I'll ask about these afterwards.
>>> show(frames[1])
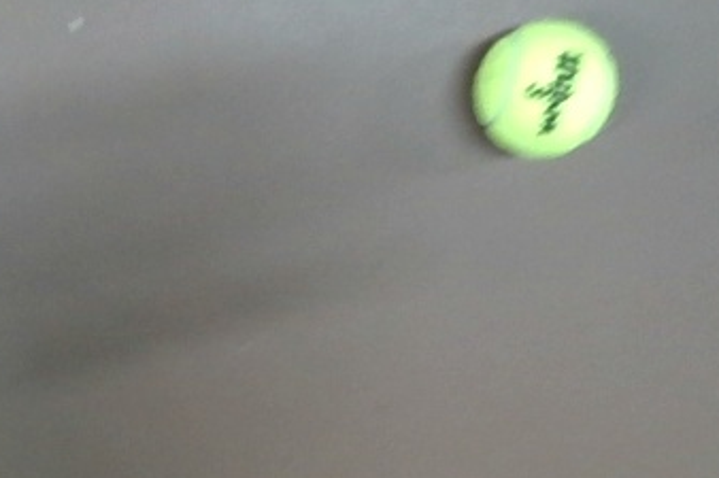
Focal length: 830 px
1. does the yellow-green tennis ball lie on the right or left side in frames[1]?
right
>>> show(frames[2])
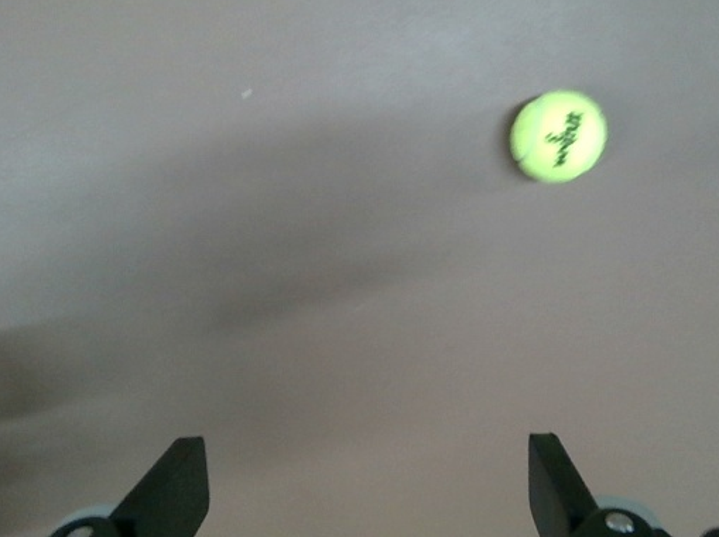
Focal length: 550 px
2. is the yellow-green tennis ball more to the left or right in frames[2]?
right
